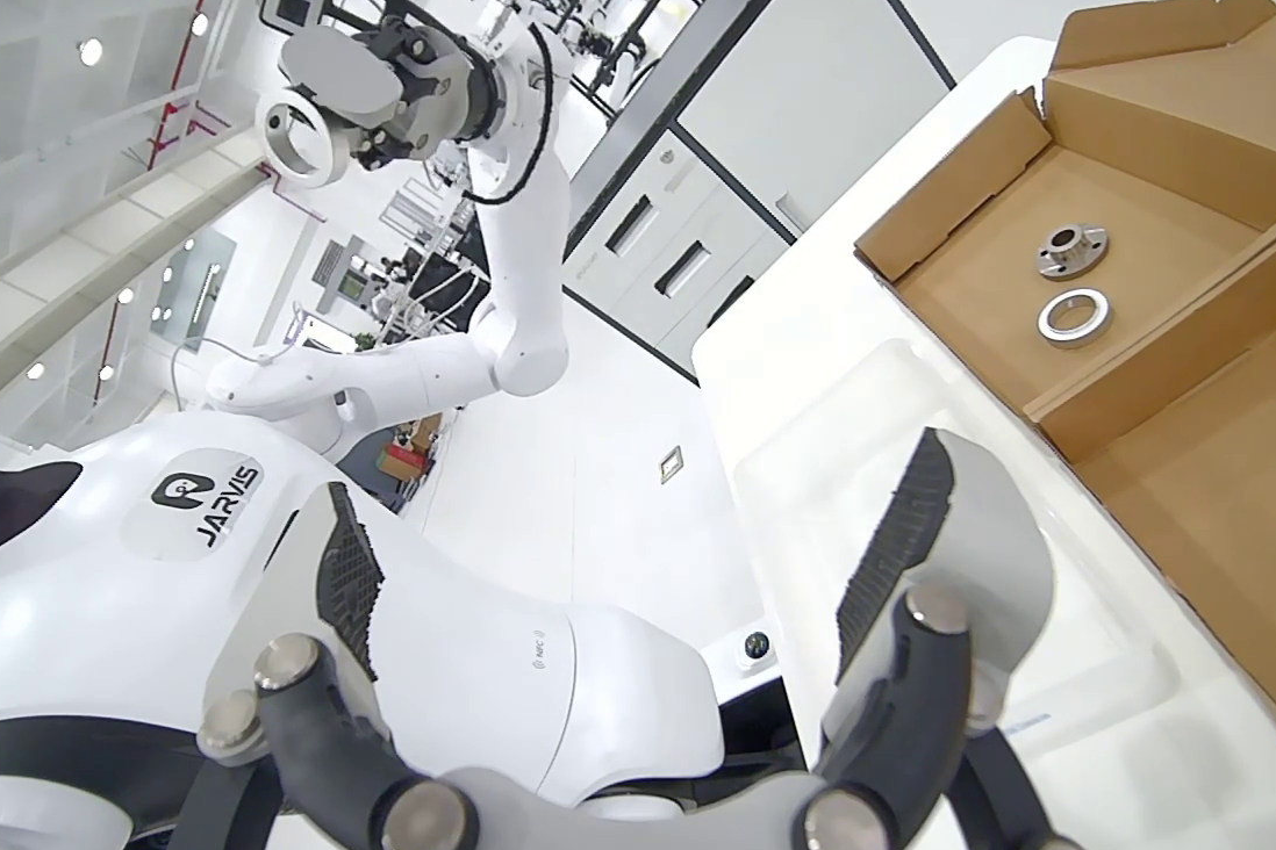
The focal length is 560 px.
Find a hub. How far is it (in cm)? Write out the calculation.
Pixel: (1073, 247)
Endpoints: (1038, 251), (1106, 251)
Apparent span = 1106 - 1038 = 68 px
Physical span ≈ 5.2 cm
Depth = focal length · physical span / apparent span = 560 · 5.2 / 68 = 42.8 cm
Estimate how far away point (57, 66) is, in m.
3.60
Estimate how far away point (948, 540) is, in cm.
7.8
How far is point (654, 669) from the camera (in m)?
0.56
